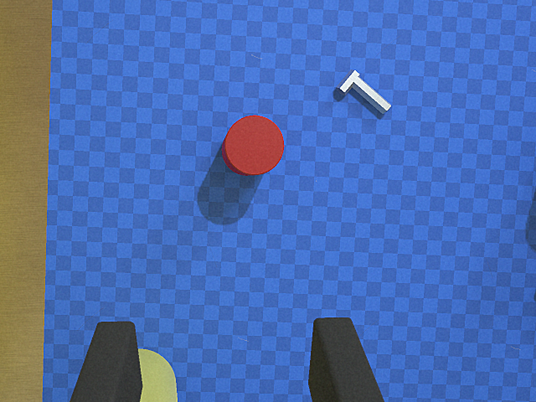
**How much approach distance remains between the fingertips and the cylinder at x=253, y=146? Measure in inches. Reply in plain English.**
In the gripper's forward direction, the gap from the tips to the cylinder at x=253, y=146 measures 6.5 inches.

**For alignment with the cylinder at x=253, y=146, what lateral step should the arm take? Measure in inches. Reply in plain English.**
The lateral shift required before the jaws line up with the cylinder at x=253, y=146 is 0.7 inches to the right.

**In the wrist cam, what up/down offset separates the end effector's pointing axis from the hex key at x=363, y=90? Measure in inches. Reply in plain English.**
To line the gripper up with the hex key at x=363, y=90 in its own frame, it must move 0.7 inches up.

